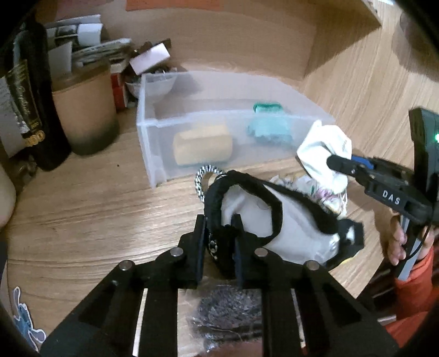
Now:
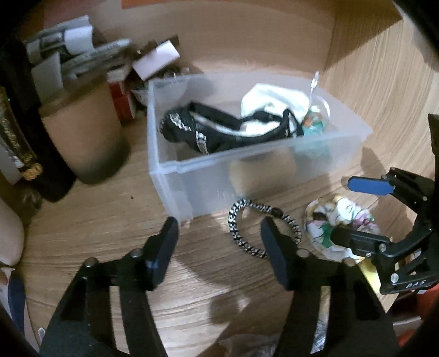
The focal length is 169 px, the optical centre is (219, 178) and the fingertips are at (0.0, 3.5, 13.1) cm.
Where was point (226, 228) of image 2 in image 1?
[193, 190]
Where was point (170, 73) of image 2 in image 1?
[160, 71]
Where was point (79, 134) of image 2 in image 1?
[81, 110]
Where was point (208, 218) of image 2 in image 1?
[179, 181]
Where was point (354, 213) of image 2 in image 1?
[314, 188]
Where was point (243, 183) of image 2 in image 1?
[208, 147]
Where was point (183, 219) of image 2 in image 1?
[158, 179]
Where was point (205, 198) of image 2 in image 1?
[176, 158]
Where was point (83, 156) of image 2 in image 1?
[81, 128]
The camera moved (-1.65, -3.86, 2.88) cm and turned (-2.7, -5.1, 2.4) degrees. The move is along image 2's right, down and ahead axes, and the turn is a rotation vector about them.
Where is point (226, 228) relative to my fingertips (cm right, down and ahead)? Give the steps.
In image 1: (193, 190)
Lens distortion: small
Without the rotation = (193, 190) rotated by (2.7, 5.1, -2.4) degrees = (209, 183)
Shift in y = 183 - 228 = -45 px
Pixels from centre = 183 - 178 = 5 px
Depth = (focal length * move down - pixels from centre * move ahead) / shift = (169 * (-3.86) - 5 * 2.88) / (-45) = (-652.34 - 14.4) / (-45) = -666.74 / (-45) = 14.8 cm
Right of the camera = (x - centre x) * depth / focal length = (226 - 219) * 14.8 / 169 = 0.6 cm
Down from the camera = (y - centre y) * depth / focal length = (228 - 178) * 14.8 / 169 = 4.4 cm
From the fingertips = (right, down, depth) - fingertips = (0.6, 4.4, 14.8) - (0.0, 3.5, 13.1) = (0.6, 0.9, 1.7) cm
Between the fingers? maybe
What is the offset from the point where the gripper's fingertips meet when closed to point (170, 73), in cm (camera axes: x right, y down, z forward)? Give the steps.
In image 1: (160, 71)
Lens distortion: too large to triangulate
Depth ~ 22.3 cm
Right of the camera ~ -7.8 cm
Down from the camera ~ -16.5 cm
From the fingertips = (right, down, depth) - fingertips = (-7.8, -16.5, 22.3) - (0.0, 3.5, 13.1) = (-7.8, -20.0, 9.2) cm
Between the fingers? no
